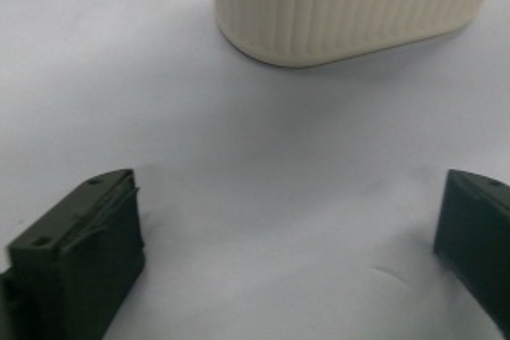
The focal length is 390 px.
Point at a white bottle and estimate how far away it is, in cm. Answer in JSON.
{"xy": [297, 24], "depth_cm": 11.5}
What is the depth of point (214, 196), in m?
0.111
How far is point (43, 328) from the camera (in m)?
0.065
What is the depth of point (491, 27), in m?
0.140
